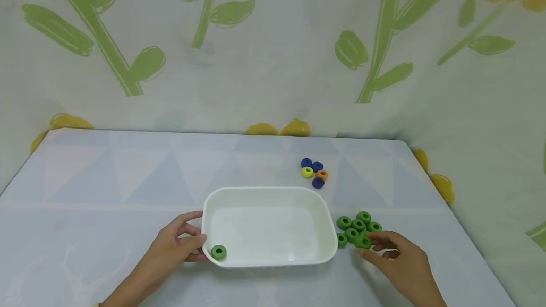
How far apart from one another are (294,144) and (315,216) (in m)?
0.238

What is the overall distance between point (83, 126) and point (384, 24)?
75.9cm

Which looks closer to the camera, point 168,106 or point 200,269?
point 200,269

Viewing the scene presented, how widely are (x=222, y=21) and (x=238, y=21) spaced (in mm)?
32

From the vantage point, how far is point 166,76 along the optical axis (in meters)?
0.549

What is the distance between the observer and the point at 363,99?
0.684 metres

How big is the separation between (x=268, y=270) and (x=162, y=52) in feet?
1.743

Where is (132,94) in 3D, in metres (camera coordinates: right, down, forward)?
(-0.338, -0.159, 0.569)

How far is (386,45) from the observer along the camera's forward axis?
567 millimetres

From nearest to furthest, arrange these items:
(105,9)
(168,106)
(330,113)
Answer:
(105,9), (168,106), (330,113)

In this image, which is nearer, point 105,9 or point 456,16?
point 105,9

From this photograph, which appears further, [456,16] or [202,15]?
[456,16]

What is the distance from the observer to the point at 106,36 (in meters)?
0.456

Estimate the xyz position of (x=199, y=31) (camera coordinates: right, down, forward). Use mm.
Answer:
(-150, -276, 489)

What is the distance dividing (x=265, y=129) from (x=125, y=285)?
1.660 feet

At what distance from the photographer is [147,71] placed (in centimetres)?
53.3

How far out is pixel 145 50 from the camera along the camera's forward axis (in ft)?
1.630

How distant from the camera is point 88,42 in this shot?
0.461 meters

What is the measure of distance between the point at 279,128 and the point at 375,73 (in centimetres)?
28.3

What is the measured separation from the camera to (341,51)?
1.855 ft

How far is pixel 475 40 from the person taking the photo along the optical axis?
0.600 metres

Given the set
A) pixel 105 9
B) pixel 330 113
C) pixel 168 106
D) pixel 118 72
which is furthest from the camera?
pixel 330 113

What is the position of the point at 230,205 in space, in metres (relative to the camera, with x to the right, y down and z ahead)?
(-0.086, 0.115, 0.497)
